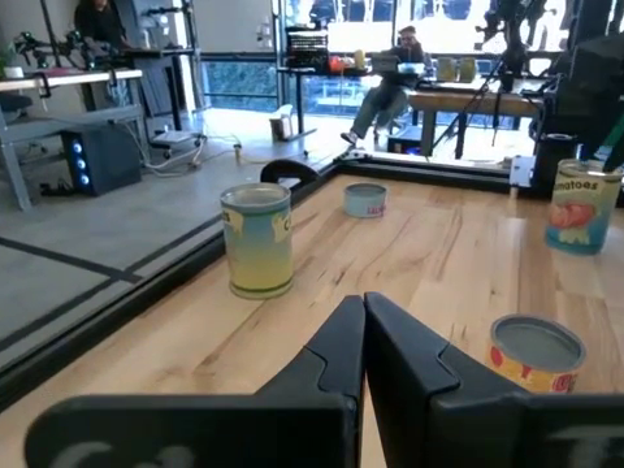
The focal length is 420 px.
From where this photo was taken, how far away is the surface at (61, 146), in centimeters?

330.6 centimeters

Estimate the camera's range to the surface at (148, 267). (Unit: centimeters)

221.5 centimeters

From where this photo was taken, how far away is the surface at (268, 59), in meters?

5.030 meters

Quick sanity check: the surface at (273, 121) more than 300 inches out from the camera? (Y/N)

N

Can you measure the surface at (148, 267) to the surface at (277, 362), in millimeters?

2051 millimeters

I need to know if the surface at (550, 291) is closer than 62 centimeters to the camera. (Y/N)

Y

